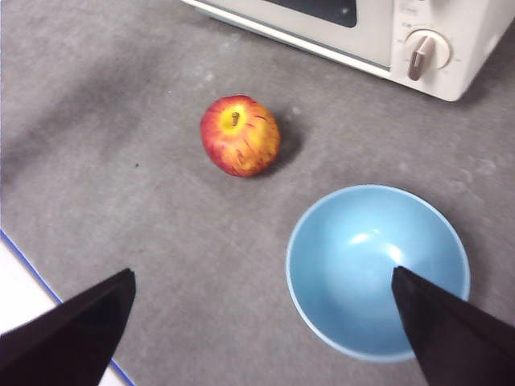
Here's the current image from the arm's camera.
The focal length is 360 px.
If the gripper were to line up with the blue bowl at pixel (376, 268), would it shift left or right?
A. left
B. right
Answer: B.
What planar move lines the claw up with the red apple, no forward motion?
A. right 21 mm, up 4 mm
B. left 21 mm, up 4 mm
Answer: B.
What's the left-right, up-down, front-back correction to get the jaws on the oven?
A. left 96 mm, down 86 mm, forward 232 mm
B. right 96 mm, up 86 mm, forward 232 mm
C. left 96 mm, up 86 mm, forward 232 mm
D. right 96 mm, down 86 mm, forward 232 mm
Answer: B.
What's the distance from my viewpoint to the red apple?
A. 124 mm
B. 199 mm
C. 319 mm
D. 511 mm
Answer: C.
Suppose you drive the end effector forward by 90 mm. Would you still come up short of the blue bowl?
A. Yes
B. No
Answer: A.
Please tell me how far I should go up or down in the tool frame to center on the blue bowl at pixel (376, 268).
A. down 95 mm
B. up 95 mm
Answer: A.
